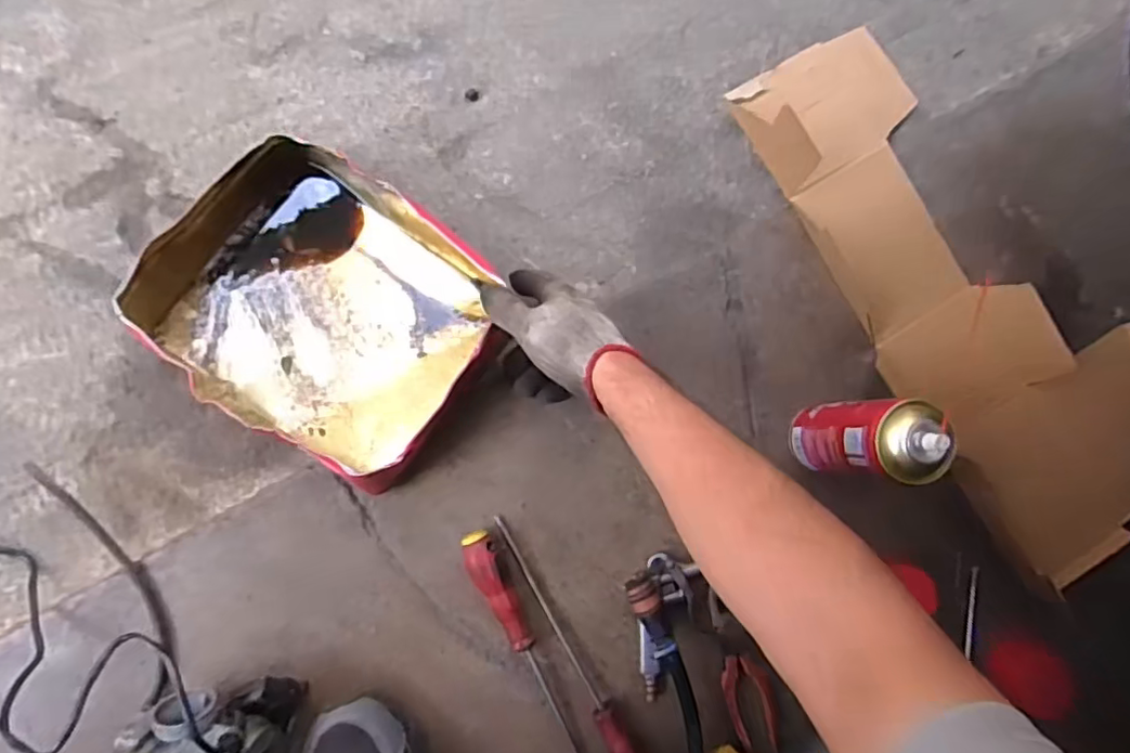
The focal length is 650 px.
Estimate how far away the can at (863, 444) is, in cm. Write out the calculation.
Endpoints: (789, 433), (956, 446)
Physical span ≈ 14.1 cm
Span in pixels = √((956 - 789)² + (446 - 433)²) = 168 px
Depth = focal length · physical span / span in pixels = 650 · 14.1 / 168 = 54.6 cm
